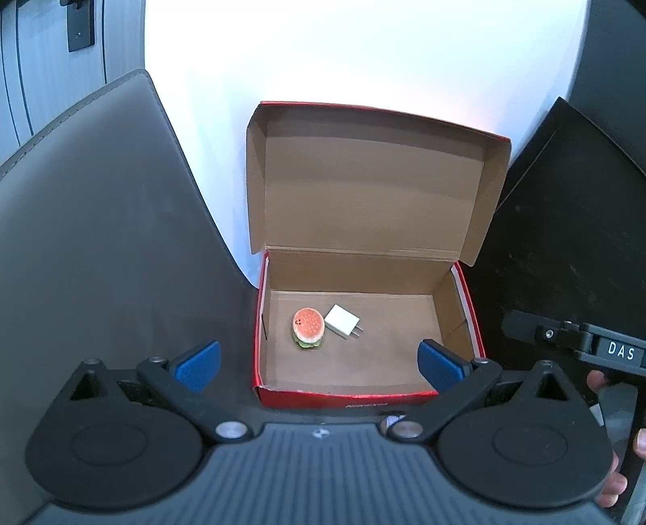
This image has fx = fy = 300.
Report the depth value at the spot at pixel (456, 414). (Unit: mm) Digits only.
63
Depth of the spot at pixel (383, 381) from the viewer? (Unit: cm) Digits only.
41.9
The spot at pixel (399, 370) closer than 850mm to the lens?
yes
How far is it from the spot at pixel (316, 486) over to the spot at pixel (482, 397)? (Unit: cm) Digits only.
5.5
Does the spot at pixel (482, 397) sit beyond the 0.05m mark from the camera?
yes
